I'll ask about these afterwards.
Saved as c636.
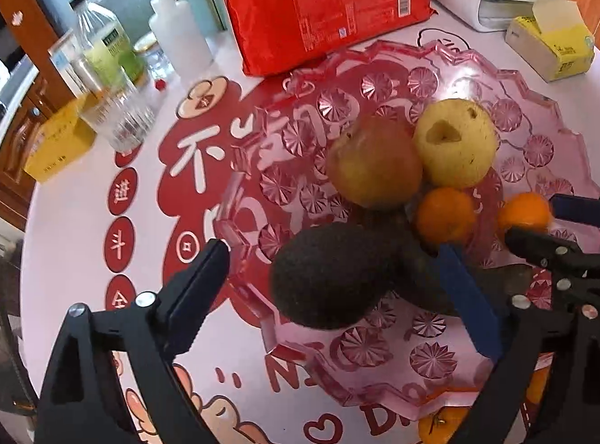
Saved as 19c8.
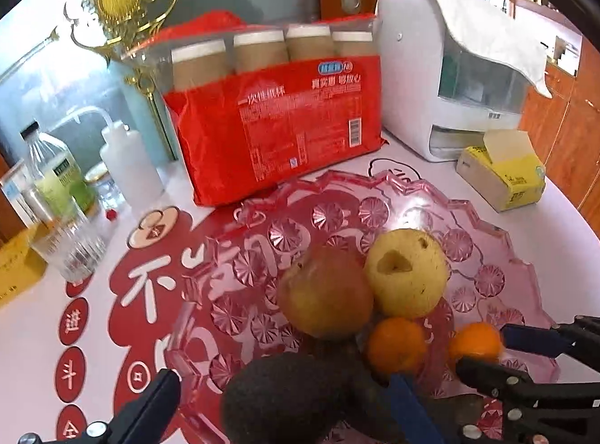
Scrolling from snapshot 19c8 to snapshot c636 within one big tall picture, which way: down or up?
down
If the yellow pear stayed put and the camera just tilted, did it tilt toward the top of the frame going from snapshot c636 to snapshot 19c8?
yes
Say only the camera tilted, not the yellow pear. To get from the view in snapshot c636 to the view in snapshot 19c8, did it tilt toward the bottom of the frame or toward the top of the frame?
toward the top of the frame
